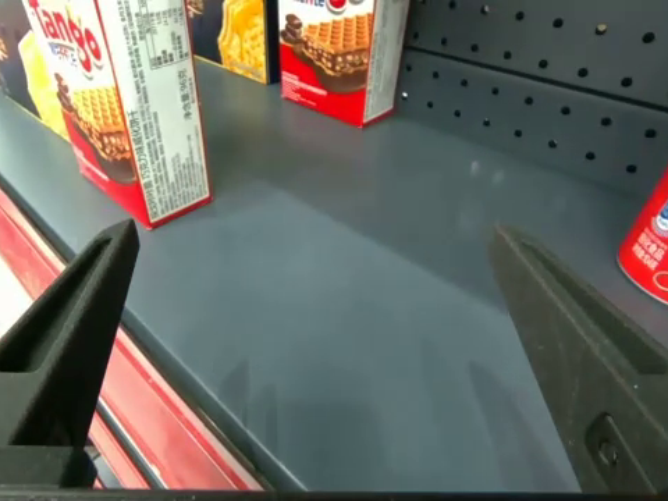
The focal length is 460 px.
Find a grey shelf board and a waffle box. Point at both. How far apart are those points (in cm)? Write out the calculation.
Grey shelf board: at (317, 319), depth: about 24.5 cm
Waffle box: at (338, 34), depth: about 37.8 cm
Offset in the image plane: about 21.8 cm
Depth offset = 37.8 - 24.5 = 13.3 cm
Total distance = sqrt(offset in the image plane^2 + depth offset^2) = sqrt(21.8^2 + 13.3^2) = 25.5 cm
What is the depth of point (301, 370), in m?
0.221
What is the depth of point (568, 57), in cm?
32.0
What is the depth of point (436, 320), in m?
0.245
